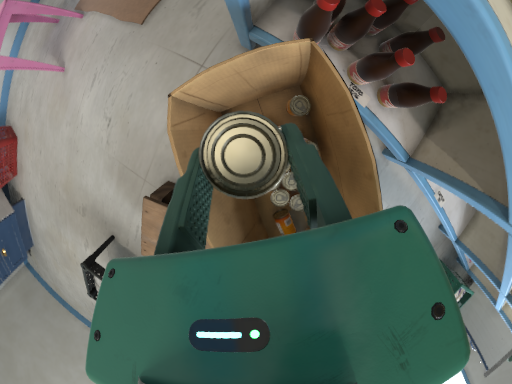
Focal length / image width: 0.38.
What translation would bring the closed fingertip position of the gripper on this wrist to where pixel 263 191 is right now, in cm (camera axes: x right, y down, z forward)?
(1.2, 3.7, -2.2)

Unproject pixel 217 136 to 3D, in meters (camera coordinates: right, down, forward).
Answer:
(-0.023, -0.032, 0.109)

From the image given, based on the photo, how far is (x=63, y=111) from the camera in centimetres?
51.4

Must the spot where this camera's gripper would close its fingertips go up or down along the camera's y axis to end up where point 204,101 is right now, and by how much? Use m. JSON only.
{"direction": "up", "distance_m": 0.135}

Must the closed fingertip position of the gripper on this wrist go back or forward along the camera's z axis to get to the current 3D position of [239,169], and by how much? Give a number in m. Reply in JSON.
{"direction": "back", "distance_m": 0.025}

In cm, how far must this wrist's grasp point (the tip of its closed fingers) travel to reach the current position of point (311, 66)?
25.5

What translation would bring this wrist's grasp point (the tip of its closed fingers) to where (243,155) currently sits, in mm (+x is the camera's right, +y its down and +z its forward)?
(0, 16, -29)

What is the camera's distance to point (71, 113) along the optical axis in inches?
20.51

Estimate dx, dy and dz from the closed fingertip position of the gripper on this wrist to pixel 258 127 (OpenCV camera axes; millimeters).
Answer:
(9, 1, -35)

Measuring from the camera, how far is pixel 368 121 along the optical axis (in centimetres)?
39.4

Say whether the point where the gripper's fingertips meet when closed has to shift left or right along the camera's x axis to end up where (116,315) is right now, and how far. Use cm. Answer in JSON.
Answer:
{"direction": "left", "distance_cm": 3.6}

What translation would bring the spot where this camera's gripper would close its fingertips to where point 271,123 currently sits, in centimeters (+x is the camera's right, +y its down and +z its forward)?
(1.6, 0.0, -3.9)

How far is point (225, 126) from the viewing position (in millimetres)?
106

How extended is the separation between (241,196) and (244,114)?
0.162 feet

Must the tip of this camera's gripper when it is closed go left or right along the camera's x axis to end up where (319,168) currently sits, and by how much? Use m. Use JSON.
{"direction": "right", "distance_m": 0.036}

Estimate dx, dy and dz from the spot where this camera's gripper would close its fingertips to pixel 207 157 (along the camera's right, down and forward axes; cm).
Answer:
(-2.2, 1.7, -2.7)

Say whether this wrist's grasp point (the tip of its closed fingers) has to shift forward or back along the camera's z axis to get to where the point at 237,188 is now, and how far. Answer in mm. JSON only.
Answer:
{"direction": "back", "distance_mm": 21}

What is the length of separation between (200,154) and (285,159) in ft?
0.164

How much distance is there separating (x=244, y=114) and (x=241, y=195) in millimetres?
49

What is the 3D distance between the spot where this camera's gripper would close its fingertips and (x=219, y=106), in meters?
0.341
